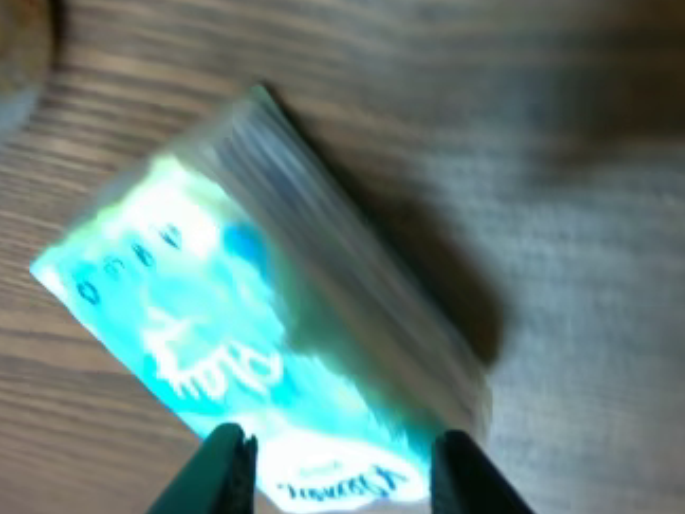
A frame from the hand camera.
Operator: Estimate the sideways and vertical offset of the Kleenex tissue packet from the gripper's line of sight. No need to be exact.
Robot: Left by 2 cm, then up by 2 cm.
